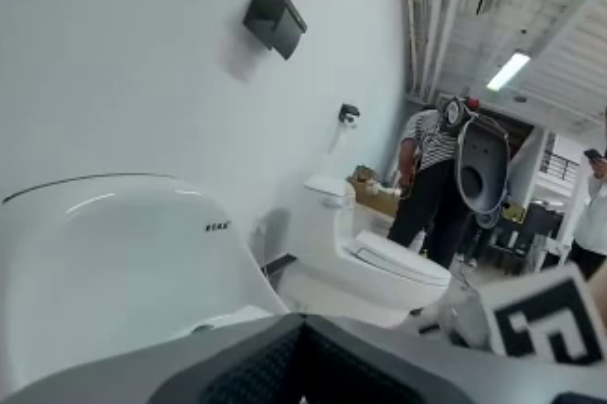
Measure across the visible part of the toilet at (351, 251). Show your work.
Physical span ≈ 67.0 cm
Endpoints: (287, 240), (441, 267)
Apparent span = sqrt((441 - 287)^2 + (267 - 240)^2) = 156 px
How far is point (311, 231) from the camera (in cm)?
114.9
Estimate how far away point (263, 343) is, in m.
0.083
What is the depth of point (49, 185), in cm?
21.6
